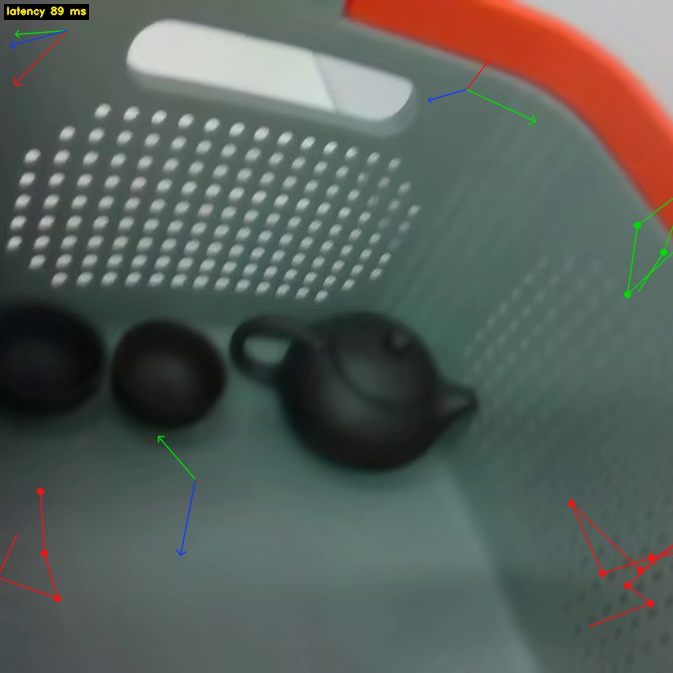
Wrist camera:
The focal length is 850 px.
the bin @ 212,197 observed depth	347 mm
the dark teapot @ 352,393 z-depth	374 mm
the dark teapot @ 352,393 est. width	85 mm
